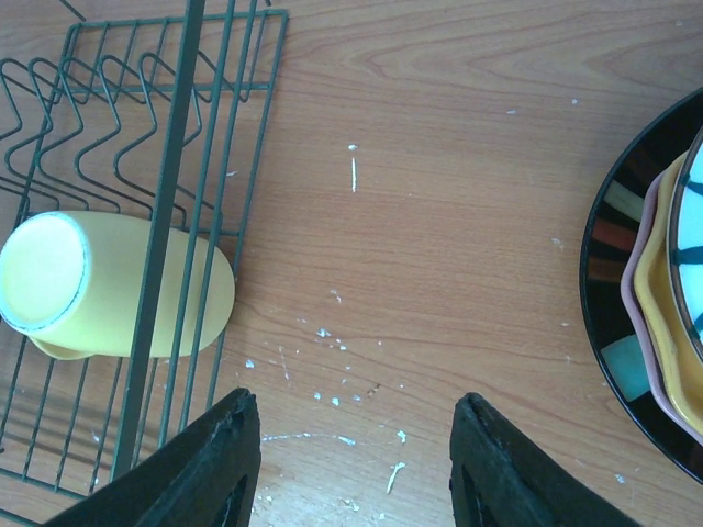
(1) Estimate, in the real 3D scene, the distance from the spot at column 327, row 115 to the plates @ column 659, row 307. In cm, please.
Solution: 22.3 cm
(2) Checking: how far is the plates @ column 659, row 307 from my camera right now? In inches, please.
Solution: 6.8 in
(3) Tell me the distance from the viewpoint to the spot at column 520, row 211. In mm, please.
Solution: 254 mm
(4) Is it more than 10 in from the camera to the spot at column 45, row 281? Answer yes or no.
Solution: No
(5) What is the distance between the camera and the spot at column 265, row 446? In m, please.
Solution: 0.279 m
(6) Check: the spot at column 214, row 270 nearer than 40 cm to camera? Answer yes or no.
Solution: Yes
